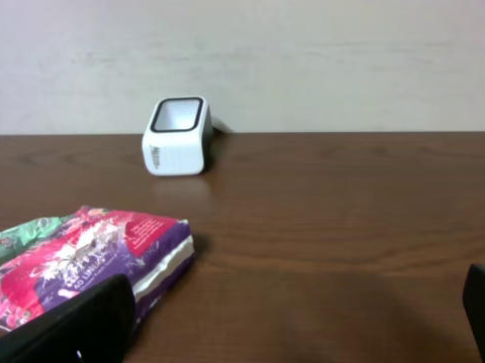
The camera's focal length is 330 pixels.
Side of the pink-and-purple packet near (107, 242) with respect to the end effector: left or right?
My answer: left.
Can you see if the teal packet near (8, 243) is left of the fingertips? Return a boolean.
true
